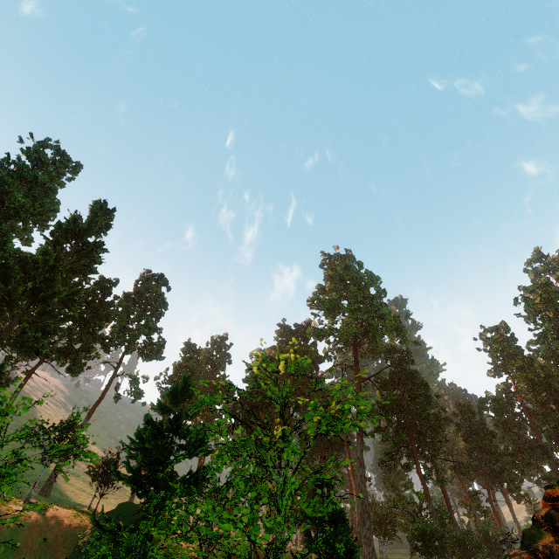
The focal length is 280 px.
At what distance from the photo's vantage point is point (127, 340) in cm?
3666

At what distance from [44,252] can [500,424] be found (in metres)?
75.3

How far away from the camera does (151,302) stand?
41938 millimetres

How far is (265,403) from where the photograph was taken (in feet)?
132

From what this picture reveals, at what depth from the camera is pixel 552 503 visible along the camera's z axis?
33.0 feet

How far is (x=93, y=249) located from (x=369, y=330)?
41.3 meters

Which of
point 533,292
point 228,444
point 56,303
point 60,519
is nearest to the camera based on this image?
point 228,444

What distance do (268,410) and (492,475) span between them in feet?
125

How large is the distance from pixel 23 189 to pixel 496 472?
77.4m

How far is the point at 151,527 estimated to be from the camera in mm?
12312

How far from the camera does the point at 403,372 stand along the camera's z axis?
50469 millimetres

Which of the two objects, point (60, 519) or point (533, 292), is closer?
point (60, 519)

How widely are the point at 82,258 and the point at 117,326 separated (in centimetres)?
1069

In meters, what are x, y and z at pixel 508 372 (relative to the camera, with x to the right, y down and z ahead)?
(42.14, 17.10, 51.38)

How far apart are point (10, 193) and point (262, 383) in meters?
33.6

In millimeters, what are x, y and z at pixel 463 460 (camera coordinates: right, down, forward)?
(40497, 39919, 61562)

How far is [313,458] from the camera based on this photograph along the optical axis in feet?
155

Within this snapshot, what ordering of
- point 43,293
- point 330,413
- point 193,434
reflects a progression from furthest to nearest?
point 43,293
point 193,434
point 330,413

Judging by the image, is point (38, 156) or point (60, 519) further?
point (38, 156)

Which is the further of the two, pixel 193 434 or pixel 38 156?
pixel 38 156

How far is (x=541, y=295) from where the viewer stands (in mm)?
52594

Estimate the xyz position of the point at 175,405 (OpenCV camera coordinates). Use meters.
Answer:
(-8.83, 10.68, 23.64)

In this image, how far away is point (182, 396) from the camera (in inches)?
939
